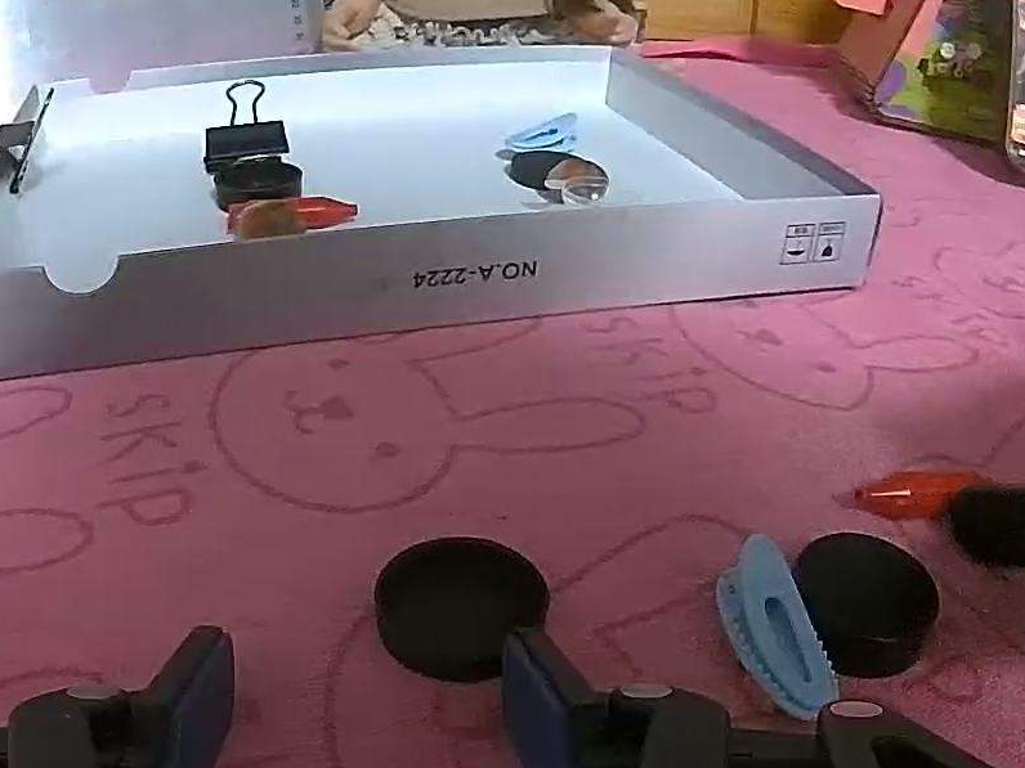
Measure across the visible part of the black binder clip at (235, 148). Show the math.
True size ≈ 3.6 cm
Edge pixels: (203, 159), (284, 133)
Size in pixels = sqrt((284 - 203)^2 + (159 - 133)^2) = 85 px
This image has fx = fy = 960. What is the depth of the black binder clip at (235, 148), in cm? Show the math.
Depth = focal length * true size / size in pixels = 960 * 3.6 / 85 = 40.7 cm
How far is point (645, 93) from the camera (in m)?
0.450
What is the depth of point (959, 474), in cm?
20.8
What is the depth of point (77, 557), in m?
0.203
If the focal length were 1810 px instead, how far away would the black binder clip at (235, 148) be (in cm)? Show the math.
Depth = focal length * true size / size in pixels = 1810 * 3.6 / 85 = 76.7 cm
